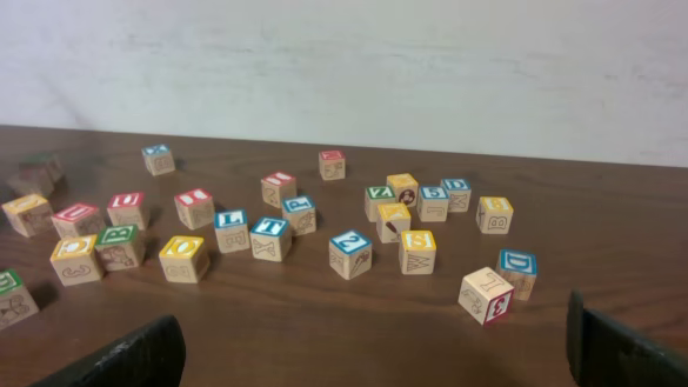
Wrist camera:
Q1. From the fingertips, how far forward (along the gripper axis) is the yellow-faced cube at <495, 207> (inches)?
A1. 11.9 inches

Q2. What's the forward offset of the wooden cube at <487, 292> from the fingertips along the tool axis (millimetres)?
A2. 177 millimetres

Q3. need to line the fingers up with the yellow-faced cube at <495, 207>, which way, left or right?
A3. right

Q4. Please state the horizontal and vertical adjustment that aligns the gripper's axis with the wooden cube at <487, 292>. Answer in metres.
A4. right by 0.090 metres, down by 0.114 metres

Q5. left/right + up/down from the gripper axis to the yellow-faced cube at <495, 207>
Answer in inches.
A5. right by 5.1 inches, down by 3.8 inches

